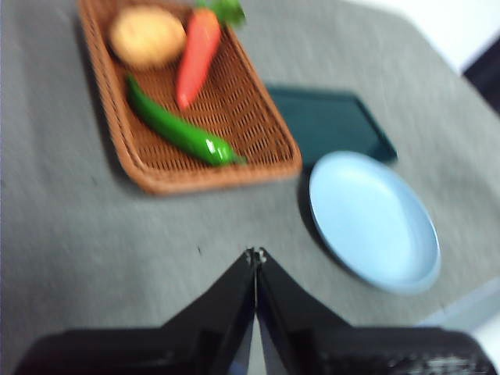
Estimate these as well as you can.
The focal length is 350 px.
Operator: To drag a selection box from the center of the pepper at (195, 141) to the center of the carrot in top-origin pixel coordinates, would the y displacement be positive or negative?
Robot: negative
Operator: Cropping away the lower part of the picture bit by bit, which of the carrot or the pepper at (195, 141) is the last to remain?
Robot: the carrot
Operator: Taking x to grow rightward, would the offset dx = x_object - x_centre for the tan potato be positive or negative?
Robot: negative
